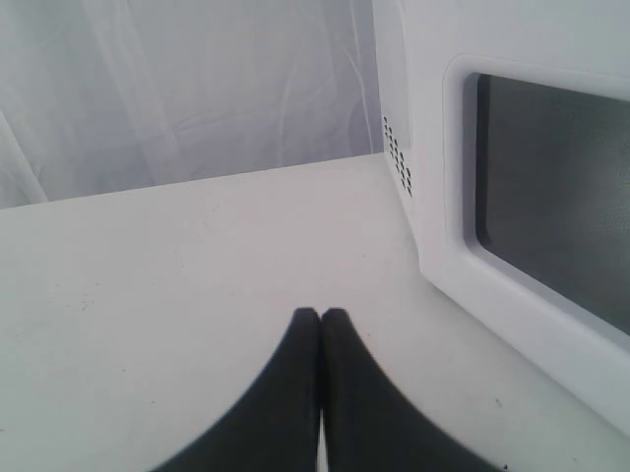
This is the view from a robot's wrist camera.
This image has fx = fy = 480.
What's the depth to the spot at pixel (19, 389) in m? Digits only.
0.392
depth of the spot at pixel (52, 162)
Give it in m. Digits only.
0.682
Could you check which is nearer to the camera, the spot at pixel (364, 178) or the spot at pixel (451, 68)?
spot at pixel (451, 68)
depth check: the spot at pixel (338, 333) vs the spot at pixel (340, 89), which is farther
spot at pixel (340, 89)
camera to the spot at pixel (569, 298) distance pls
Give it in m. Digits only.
0.254
